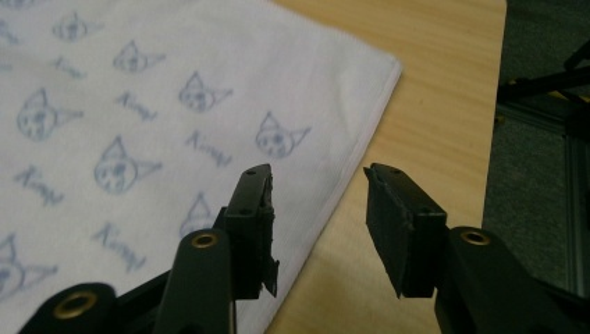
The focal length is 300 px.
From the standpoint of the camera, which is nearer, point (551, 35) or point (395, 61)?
point (395, 61)

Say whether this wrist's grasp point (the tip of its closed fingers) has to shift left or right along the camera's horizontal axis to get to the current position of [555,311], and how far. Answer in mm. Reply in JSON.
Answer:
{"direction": "right", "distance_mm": 34}

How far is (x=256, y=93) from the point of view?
0.603ft

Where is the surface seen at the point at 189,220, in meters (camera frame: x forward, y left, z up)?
(0.143, 0.049, -0.025)

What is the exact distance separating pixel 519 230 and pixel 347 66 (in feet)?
3.362

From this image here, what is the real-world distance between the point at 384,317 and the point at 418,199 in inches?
3.08

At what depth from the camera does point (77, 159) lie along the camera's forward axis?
0.154m

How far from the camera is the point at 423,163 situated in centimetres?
16.7

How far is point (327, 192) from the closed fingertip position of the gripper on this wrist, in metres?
0.044

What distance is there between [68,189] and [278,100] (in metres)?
0.118

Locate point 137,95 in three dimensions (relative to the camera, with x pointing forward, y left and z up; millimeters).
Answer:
(177, 92, 42)

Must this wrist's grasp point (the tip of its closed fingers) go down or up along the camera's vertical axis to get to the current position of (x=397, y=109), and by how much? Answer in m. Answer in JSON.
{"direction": "up", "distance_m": 0.042}

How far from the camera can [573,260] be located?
2.942ft

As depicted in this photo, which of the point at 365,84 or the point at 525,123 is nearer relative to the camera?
the point at 365,84

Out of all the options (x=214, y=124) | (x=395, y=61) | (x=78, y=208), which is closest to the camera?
(x=78, y=208)

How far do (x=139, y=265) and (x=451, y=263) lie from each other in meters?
0.123

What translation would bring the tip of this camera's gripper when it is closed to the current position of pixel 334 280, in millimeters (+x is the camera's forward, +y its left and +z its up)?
(23, -9, -44)

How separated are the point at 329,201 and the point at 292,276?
41 mm

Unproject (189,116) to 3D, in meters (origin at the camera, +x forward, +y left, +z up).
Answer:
(0.172, 0.060, 0.029)

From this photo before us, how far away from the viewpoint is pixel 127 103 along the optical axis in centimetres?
17.3

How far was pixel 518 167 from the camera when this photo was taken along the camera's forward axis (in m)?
1.051

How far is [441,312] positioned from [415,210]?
24 mm

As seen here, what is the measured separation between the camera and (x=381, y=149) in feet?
0.559

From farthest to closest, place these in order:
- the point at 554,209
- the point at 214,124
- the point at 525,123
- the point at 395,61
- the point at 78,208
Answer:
the point at 525,123, the point at 554,209, the point at 395,61, the point at 214,124, the point at 78,208

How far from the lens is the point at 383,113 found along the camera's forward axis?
183mm

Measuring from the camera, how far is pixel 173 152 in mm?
160

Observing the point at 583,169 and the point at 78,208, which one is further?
the point at 583,169
